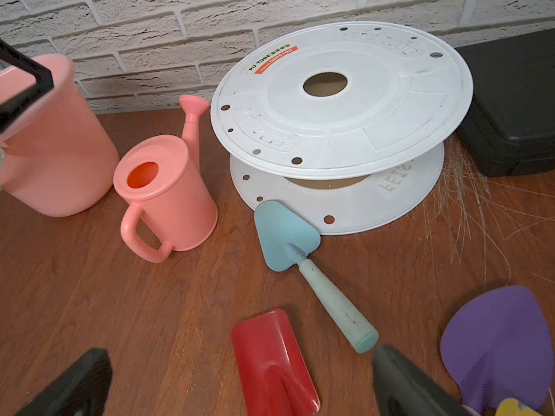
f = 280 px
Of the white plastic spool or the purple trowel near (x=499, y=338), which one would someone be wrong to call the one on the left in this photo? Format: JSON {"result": "the purple trowel"}
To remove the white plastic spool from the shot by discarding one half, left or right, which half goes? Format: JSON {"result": "right"}
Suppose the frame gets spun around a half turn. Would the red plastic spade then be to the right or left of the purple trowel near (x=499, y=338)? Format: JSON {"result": "right"}
